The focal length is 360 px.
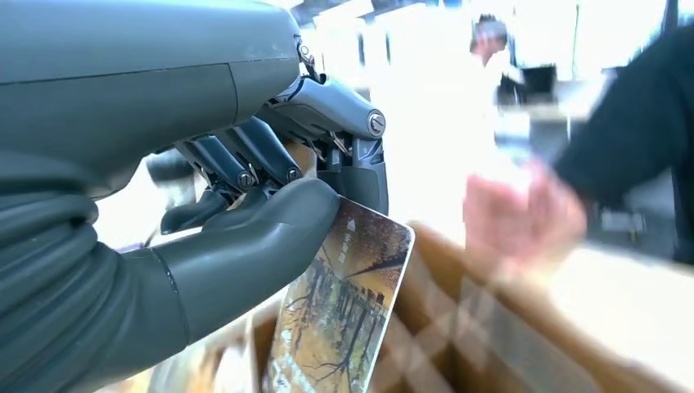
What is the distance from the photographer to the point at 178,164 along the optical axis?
2.305 feet
